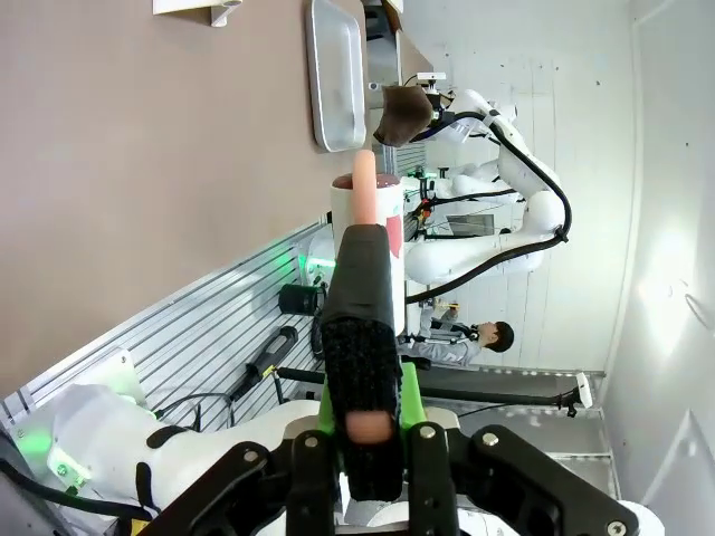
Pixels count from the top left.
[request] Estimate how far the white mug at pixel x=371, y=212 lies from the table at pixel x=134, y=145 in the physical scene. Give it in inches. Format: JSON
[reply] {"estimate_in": 13.6}
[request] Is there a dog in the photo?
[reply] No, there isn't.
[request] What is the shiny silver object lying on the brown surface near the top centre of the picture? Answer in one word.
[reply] Tray
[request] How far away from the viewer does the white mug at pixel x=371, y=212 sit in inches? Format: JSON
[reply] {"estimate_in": 7.6}
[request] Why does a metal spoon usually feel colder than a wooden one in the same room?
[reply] Metal conducts heat away from your hand faster than wood does.
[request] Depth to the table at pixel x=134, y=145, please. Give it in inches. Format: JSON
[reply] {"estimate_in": 15.0}
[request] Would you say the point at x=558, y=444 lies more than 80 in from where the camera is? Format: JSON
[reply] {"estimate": true}
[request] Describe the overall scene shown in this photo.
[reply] The photo appears turned sideways and shows a robotics workspace with white robot arms around a brown tabletop. In the foreground, a black gripper holds a dark object with a peach-coloured tip near a white cup, and a metal tray lies on the table. A person with dark hair is visible in the background near a white wall.
